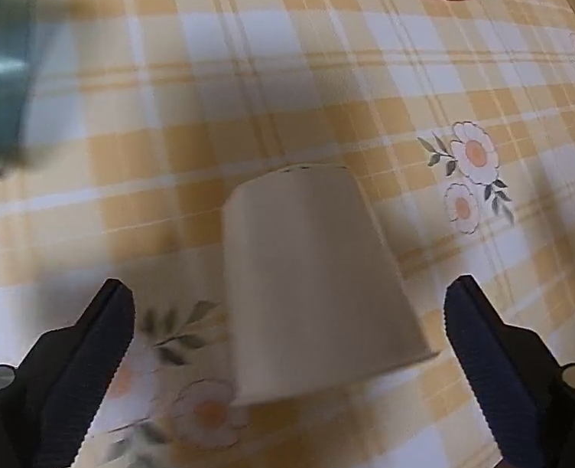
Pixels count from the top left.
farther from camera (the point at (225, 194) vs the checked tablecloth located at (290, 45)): The checked tablecloth located at (290, 45).
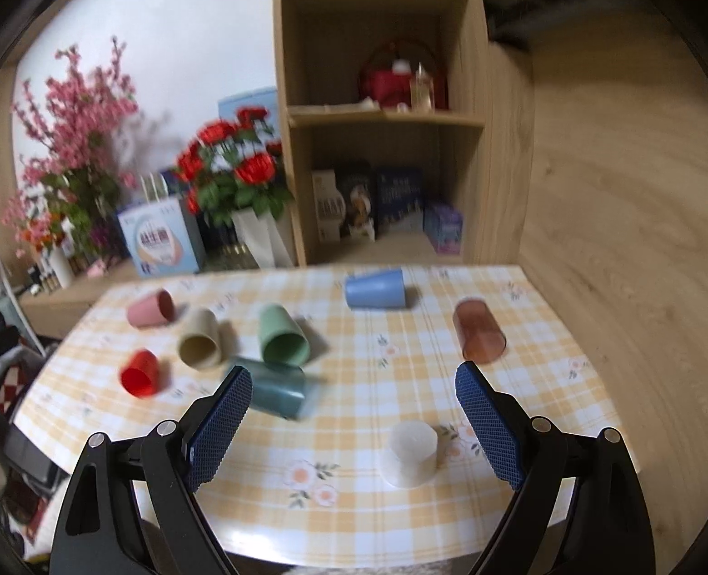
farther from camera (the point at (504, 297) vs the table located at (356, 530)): The point at (504, 297).
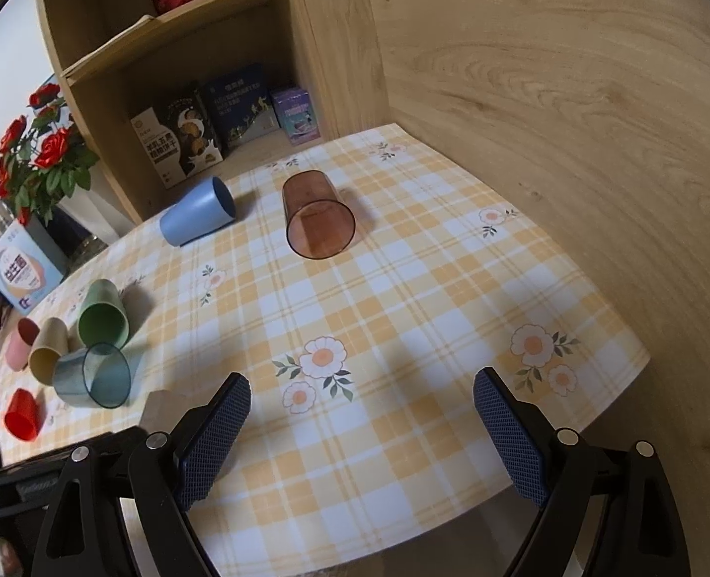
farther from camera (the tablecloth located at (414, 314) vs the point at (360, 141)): The point at (360, 141).
